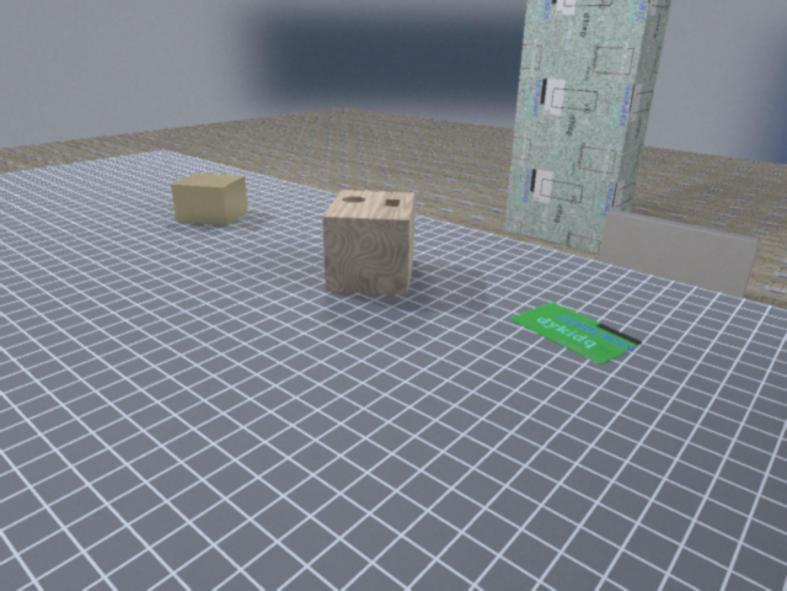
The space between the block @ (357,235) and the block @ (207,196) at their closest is 0.169 metres.
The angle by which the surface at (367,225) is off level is 90°.
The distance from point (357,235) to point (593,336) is 0.205 metres.
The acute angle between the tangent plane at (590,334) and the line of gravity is 90°.
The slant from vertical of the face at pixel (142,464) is 90°.
